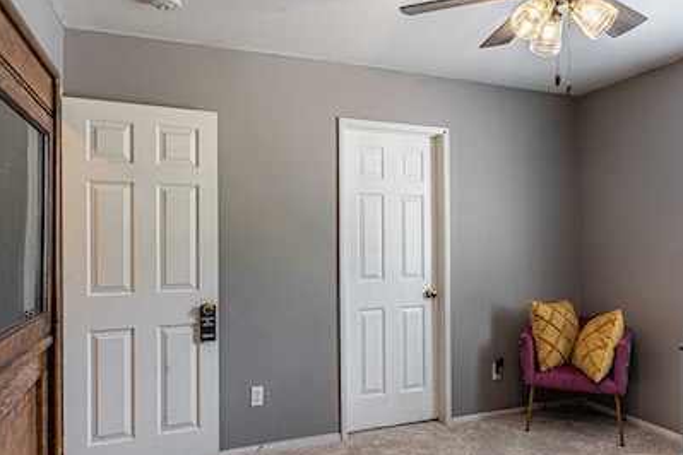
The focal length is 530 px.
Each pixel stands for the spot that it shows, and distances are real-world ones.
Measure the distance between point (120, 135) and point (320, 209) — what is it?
3.92ft

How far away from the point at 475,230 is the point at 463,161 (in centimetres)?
50

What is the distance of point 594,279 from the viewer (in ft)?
12.7

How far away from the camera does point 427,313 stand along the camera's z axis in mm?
3732

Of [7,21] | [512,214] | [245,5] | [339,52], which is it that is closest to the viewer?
[7,21]

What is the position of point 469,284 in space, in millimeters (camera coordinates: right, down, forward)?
(938, 416, 3744)

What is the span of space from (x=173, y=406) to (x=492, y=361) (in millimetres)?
2148

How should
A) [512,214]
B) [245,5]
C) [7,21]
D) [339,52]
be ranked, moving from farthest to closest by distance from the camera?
[512,214]
[339,52]
[245,5]
[7,21]

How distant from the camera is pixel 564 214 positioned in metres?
4.02

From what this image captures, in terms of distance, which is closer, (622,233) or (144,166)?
(144,166)

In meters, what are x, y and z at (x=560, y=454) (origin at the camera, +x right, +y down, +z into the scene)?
(1.31, 1.35, 2.99)

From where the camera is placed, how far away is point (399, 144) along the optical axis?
12.1 ft

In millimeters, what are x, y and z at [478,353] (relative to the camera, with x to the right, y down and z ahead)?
(1000, 913, 3731)

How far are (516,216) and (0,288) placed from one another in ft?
11.1

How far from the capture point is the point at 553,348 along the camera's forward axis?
341 cm

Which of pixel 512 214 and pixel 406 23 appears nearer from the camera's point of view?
pixel 406 23

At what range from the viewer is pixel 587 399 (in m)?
3.79

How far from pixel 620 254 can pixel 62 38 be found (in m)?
3.71

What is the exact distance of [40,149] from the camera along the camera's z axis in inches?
61.2

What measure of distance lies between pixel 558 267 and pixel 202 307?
2636 millimetres

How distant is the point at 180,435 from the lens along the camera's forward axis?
3.03 meters

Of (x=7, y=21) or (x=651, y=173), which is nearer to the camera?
(x=7, y=21)

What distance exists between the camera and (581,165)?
4.03 meters
